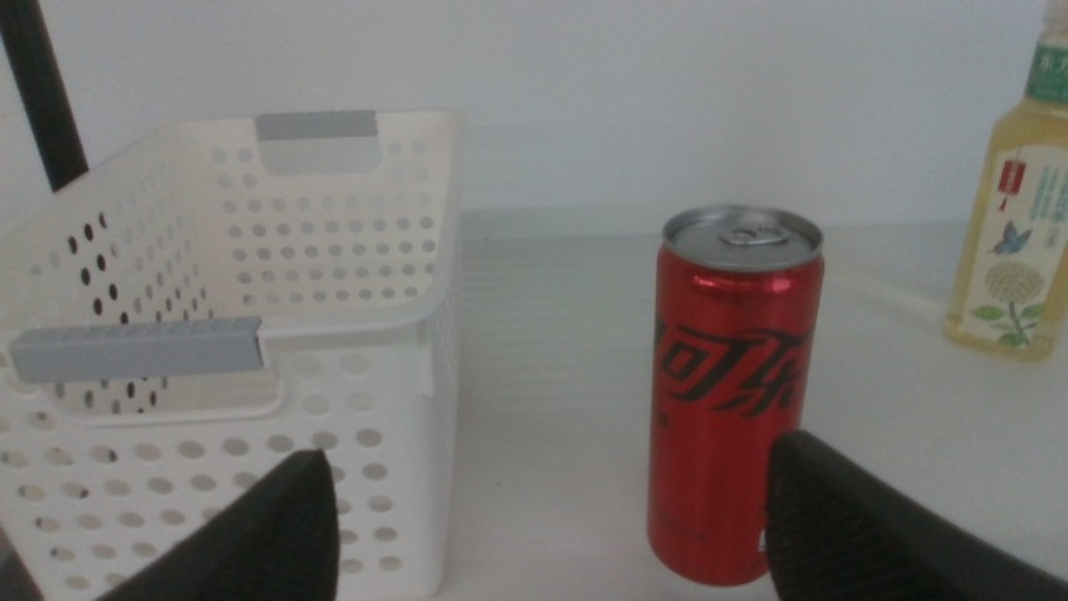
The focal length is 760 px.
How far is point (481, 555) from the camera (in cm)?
33.0
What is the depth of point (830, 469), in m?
0.100
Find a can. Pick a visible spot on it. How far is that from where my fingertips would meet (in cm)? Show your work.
Where the fingertips would meet: pixel (557, 496), depth ~ 11.9 cm
Can: pixel (733, 396), depth ~ 25.4 cm
Forward = object depth - fingertip depth = 25.4 - 11.9 = 13.5 cm
Right of the fingertips ~ 6.4 cm
Down from the fingertips ~ 0.1 cm
Straight-line distance = sqrt(forward**2 + right**2 + down**2) = sqrt(13.5**2 + 6.4**2 + 0.1**2) = 14.9 cm
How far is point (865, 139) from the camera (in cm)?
60.9
